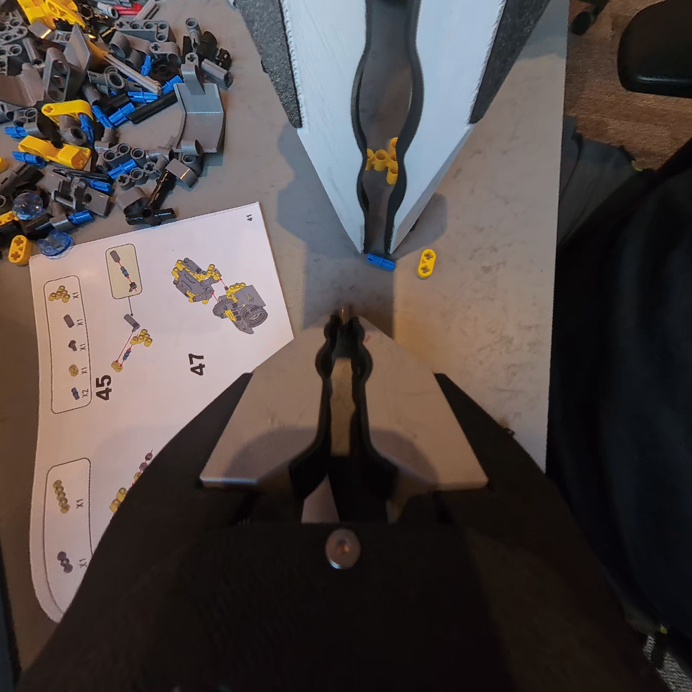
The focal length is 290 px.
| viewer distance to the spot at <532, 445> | 5.7 in. |
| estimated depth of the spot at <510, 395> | 5.9 in. |
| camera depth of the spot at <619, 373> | 6.6 in. |
